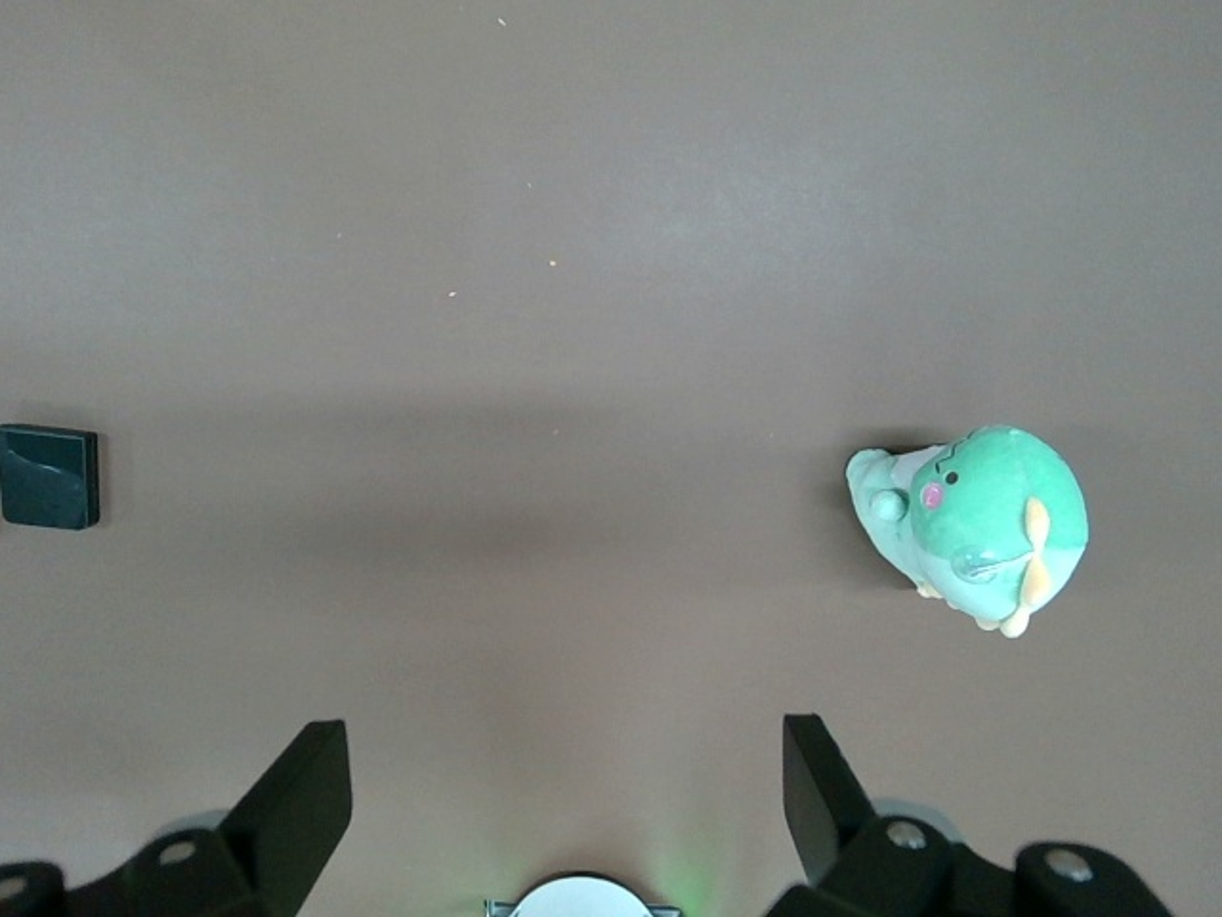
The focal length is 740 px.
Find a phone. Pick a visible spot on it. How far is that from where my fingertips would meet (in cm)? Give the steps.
Where the fingertips would meet: pixel (566, 730), depth ≈ 16.4 cm
Phone: pixel (50, 478), depth ≈ 60.7 cm
Forward = object depth − fingertip depth = 60.7 − 16.4 = 44.3 cm
Right of the fingertips ≈ -45.8 cm
Down from the fingertips ≈ -4.6 cm
Distance = √(forward² + right² + down²) = √(44.3² + (-45.8)² + (-4.6)²) = 63.9 cm
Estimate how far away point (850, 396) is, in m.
0.596
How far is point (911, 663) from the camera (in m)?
0.646
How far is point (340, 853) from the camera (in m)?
0.702
